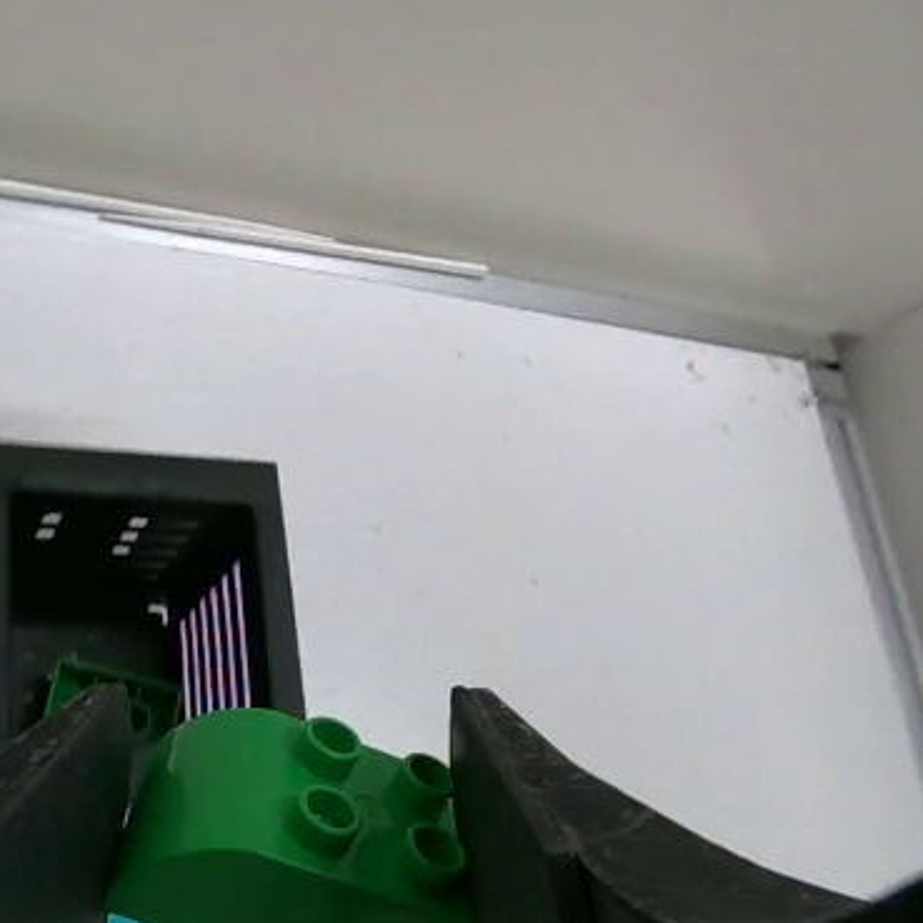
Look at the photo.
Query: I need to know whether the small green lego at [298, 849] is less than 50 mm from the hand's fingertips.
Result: Yep
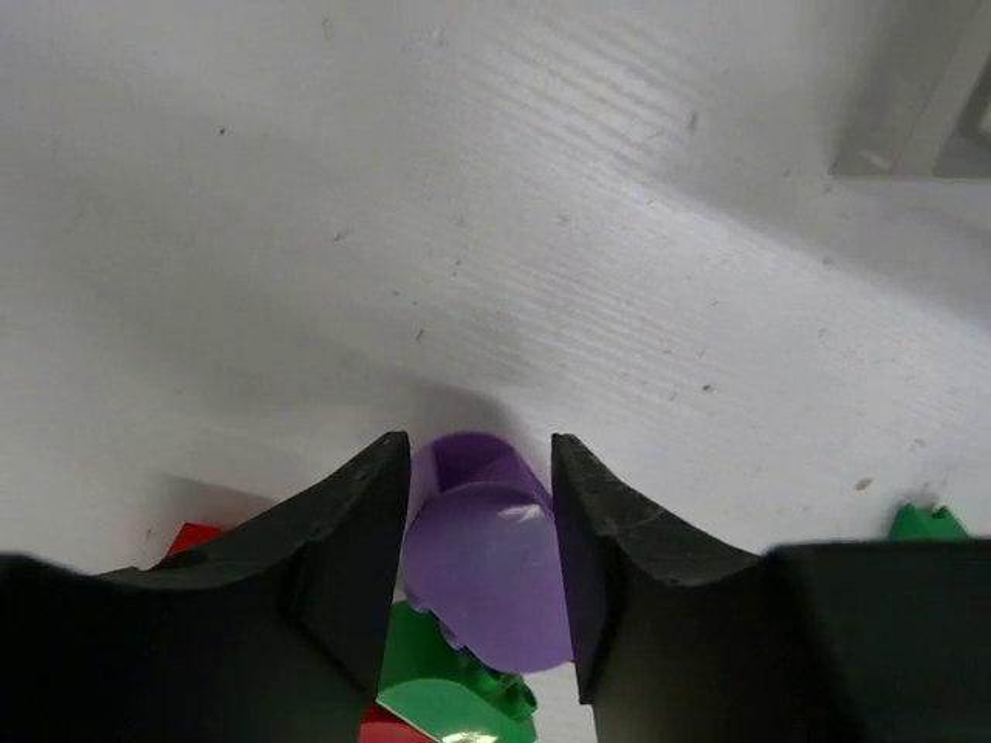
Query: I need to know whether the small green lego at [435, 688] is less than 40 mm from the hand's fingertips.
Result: Nope
